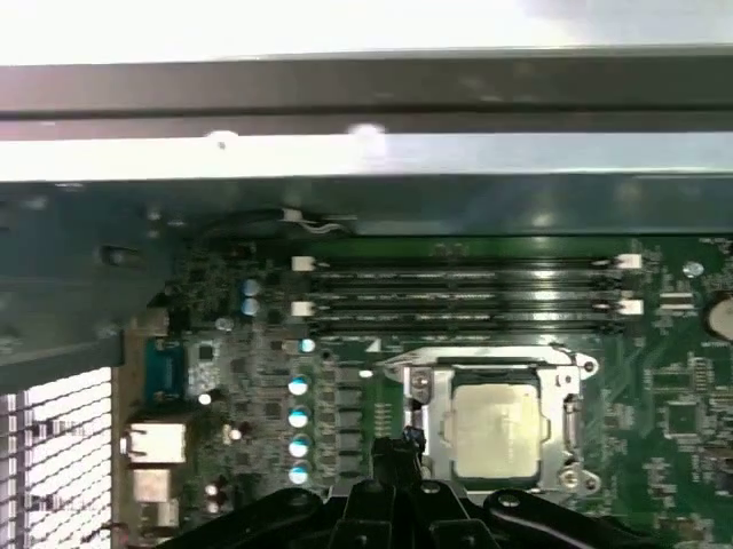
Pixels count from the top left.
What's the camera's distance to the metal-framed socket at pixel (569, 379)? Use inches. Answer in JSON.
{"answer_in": 8.4}
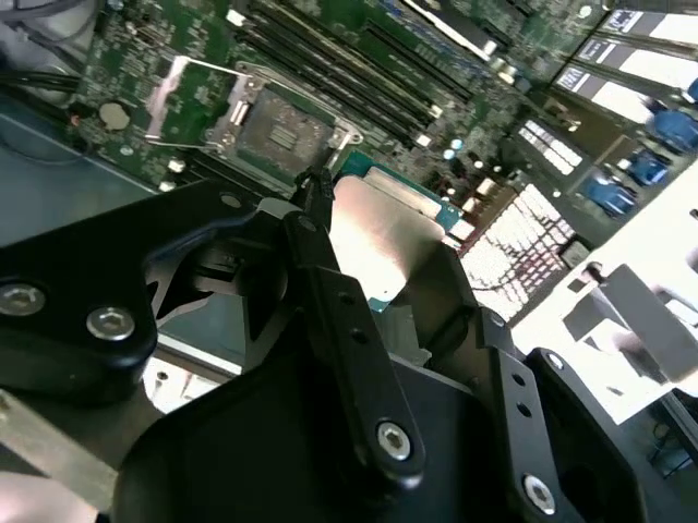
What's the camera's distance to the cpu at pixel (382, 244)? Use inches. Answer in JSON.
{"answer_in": 6.2}
